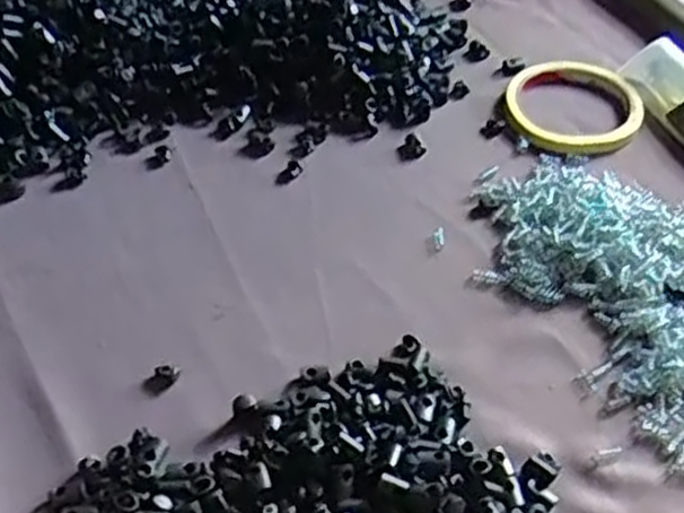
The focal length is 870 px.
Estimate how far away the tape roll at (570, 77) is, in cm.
57.6
